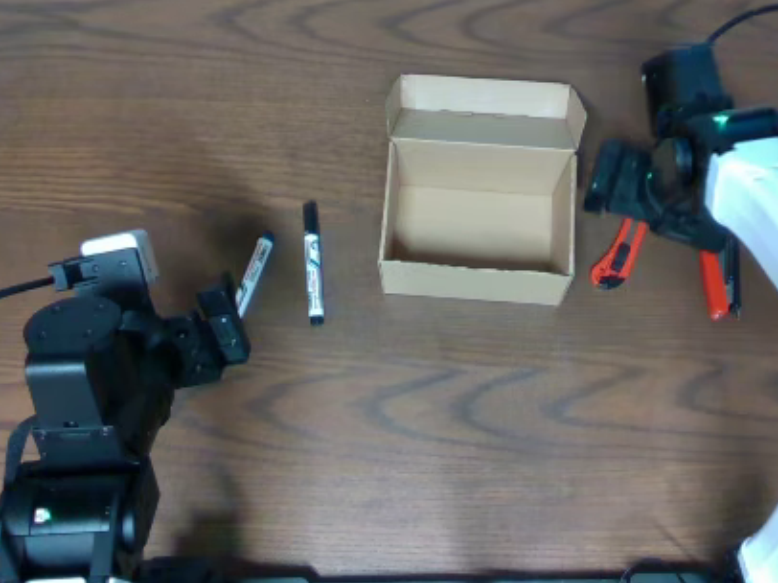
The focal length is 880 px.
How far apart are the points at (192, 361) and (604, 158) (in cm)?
42.6
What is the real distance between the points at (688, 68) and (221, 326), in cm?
42.3
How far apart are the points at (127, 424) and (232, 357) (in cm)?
12.5
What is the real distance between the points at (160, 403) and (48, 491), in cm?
10.9
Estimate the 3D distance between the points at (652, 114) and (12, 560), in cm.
56.9
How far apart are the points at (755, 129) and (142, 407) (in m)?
0.47
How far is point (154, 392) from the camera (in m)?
0.61
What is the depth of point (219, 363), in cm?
66.8
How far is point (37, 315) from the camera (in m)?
0.54
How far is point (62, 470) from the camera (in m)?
0.55
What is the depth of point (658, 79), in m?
0.73
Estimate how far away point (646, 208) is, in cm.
80.6
